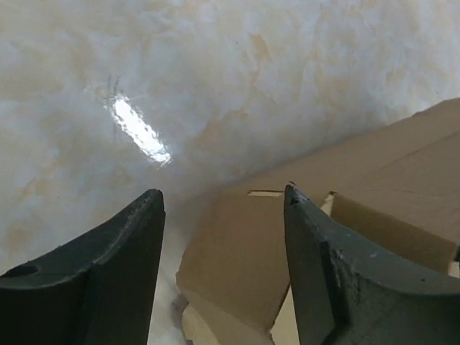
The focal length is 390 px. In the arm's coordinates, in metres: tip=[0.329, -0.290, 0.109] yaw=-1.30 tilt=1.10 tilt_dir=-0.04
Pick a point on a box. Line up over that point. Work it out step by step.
Box: pixel (417, 183)
Spot straight below the gripper: (142, 201)
Error right in the image ≈ 0.063 m
Error up in the image ≈ 0.006 m
Image right, in the arm's axes = (cos(yaw), sin(yaw)) = (cos(-1.30), sin(-1.30)) = (0.267, -0.964)
Image up, in the arm's axes = (-sin(yaw), cos(yaw)) = (0.964, 0.267)
Move = error right × image right + error up × image up = 0.063 × (0.267, -0.964) + 0.006 × (0.964, 0.267) = (0.023, -0.059) m
Target = tip + move = (0.329, -0.290) + (0.023, -0.059) = (0.352, -0.349) m
Distance to move = √(0.023² + (-0.059)²) = 0.063 m
Already lined up (within 0.02 m)? 0.063 ≥ 0.02, so no
